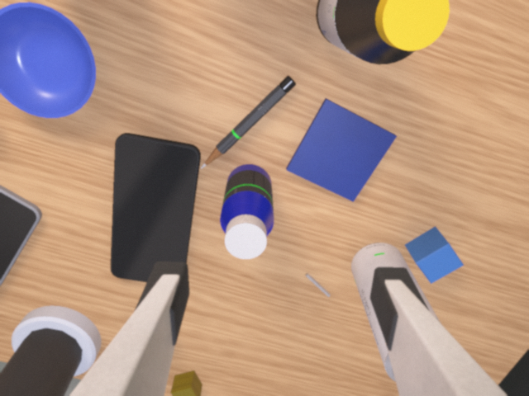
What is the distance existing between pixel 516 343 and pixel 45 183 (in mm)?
536

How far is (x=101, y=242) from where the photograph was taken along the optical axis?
40.7 centimetres

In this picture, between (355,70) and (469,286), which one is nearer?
(355,70)

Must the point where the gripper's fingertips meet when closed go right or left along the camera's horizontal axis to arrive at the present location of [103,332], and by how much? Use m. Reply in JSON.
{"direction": "left", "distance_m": 0.186}

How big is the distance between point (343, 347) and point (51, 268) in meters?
0.33

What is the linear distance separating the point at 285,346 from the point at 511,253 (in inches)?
10.33

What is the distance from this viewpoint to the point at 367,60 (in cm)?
23.4

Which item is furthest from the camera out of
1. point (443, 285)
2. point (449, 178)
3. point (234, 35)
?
point (443, 285)

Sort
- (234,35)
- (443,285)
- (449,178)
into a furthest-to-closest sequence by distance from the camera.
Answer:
(443,285) > (449,178) > (234,35)

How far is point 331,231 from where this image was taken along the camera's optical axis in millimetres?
405

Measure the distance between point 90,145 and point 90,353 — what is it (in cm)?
23.4

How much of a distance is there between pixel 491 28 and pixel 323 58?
0.14 m

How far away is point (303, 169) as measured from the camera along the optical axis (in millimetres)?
369

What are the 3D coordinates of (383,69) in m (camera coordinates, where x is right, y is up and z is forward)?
(0.099, 0.108, 0.338)

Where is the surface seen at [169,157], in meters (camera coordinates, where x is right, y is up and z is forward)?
(-0.084, 0.036, 0.361)

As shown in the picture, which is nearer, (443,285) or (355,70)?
(355,70)

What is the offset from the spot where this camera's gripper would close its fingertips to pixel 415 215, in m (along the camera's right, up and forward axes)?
(0.143, 0.006, 0.284)

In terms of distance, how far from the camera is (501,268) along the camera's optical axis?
1.396ft

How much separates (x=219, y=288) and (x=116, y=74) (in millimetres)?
233

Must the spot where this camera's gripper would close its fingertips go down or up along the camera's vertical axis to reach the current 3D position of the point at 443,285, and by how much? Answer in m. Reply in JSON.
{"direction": "down", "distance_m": 0.071}

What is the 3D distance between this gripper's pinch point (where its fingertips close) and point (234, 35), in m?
0.26

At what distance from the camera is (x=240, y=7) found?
31.8cm

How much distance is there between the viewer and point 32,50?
0.33 m

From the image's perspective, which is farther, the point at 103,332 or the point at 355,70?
the point at 103,332

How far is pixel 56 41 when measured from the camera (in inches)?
12.73

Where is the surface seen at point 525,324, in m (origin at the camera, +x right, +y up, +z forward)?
(0.295, -0.143, 0.459)

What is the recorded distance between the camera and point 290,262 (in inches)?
16.54
